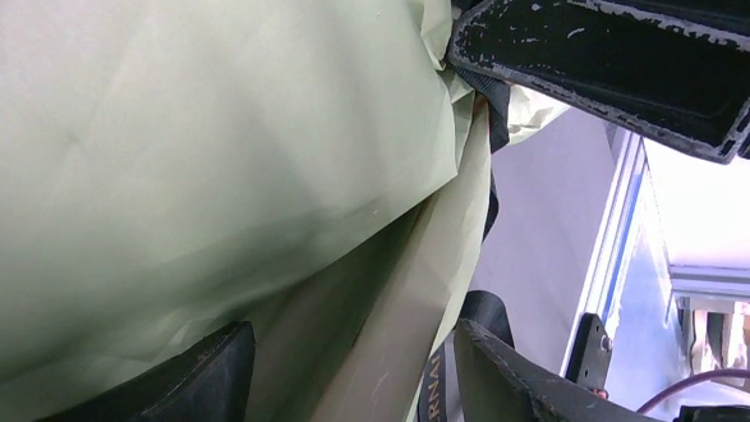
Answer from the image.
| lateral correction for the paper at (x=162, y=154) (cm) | 4.2 left |
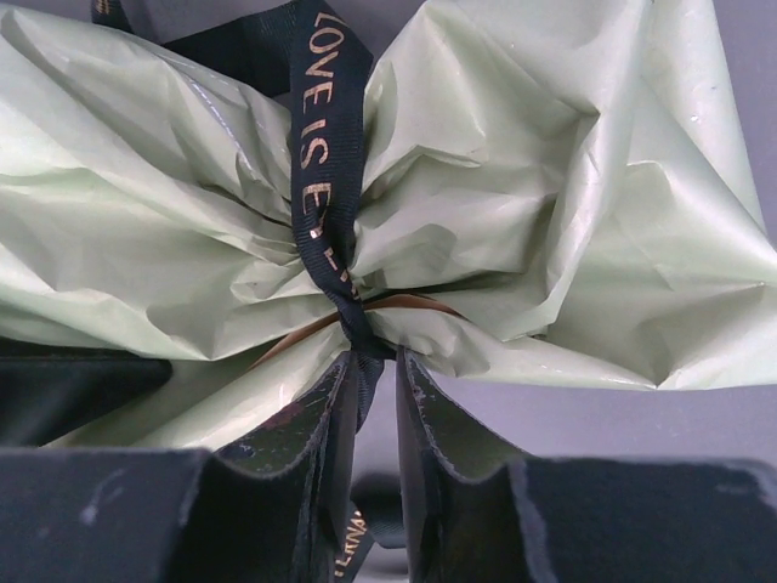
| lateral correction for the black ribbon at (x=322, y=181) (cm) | 1.3 left |
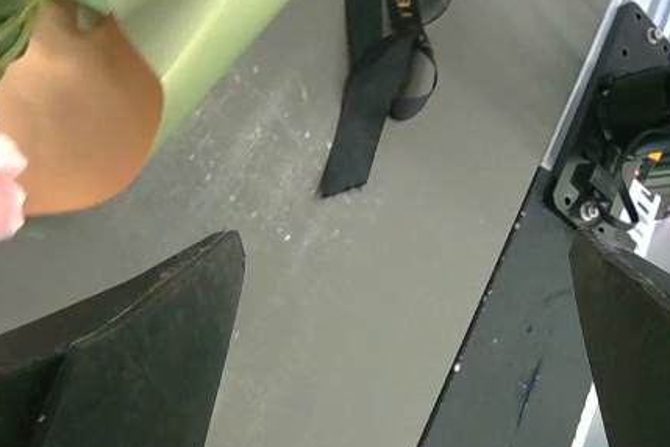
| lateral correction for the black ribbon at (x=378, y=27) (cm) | 1.6 left |
